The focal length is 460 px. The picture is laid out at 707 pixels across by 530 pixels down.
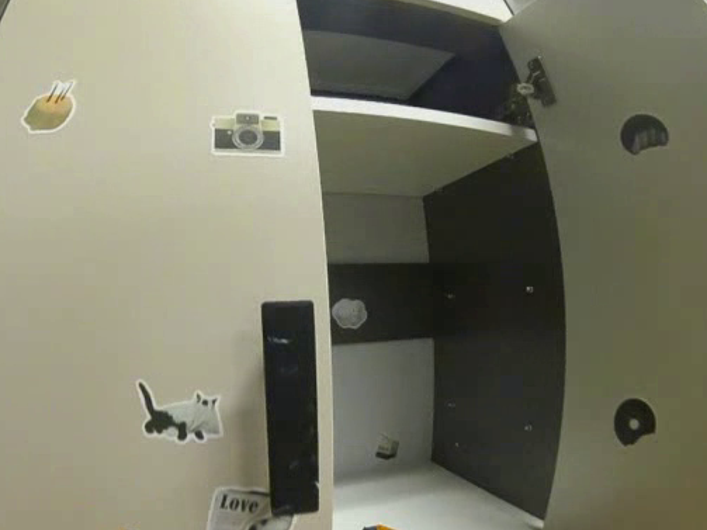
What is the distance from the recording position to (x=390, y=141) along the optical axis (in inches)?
17.21

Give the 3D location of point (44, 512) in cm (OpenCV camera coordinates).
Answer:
(-19.6, 18.3, 20.0)

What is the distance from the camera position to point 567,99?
357 millimetres

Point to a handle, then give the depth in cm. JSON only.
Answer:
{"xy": [290, 381], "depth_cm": 23.9}

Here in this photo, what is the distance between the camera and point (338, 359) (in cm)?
61.0

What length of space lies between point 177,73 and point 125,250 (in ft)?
0.51

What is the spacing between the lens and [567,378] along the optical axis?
38.0 centimetres

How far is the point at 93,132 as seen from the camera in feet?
0.84

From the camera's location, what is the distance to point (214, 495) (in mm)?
245

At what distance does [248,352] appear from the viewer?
26.8 centimetres

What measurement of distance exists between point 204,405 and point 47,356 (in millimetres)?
107

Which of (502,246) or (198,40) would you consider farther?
(502,246)

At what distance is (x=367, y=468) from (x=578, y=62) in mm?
637

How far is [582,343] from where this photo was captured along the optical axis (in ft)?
1.19

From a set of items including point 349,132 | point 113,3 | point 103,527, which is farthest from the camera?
point 349,132

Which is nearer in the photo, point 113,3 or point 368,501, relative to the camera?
point 113,3

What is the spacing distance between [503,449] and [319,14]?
582mm

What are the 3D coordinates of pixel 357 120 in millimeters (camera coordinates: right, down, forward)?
(9, -145, 382)
